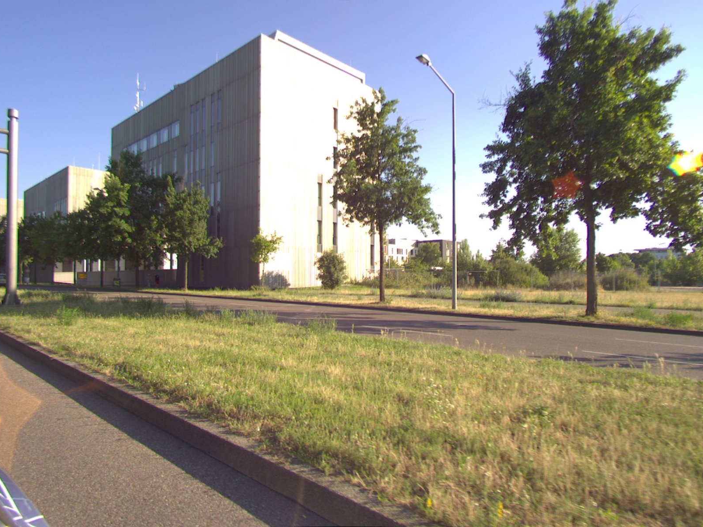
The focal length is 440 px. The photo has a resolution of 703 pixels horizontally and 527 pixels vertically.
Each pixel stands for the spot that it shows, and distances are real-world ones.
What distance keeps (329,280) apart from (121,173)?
70.2 ft

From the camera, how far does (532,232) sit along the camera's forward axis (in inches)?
737

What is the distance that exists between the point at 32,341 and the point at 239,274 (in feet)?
115

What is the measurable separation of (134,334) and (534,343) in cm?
890

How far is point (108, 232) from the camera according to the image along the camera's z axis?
1592 inches

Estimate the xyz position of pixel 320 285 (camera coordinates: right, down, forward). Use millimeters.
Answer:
(-3229, 2211, 46043)

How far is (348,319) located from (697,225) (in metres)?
11.3

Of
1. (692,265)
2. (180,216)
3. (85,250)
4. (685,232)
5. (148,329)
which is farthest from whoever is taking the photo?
(692,265)

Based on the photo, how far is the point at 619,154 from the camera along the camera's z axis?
12999 mm

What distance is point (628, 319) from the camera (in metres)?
16.6

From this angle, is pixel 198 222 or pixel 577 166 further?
pixel 198 222

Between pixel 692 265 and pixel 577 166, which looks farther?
pixel 692 265

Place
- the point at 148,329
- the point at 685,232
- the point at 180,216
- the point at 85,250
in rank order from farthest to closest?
the point at 85,250, the point at 180,216, the point at 685,232, the point at 148,329

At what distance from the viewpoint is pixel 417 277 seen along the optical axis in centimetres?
5553

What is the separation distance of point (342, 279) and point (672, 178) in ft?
99.8

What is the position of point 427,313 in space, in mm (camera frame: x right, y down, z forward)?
(3224, 2080, 18630)

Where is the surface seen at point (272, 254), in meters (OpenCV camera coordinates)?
(-5.11, -0.57, 28.32)

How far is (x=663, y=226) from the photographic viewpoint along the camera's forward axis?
15561 millimetres

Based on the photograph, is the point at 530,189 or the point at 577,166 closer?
the point at 577,166

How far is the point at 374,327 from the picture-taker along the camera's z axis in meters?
13.4

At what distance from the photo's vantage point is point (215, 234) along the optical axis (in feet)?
150

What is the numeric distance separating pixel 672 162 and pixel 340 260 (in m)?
29.9

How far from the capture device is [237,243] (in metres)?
43.0
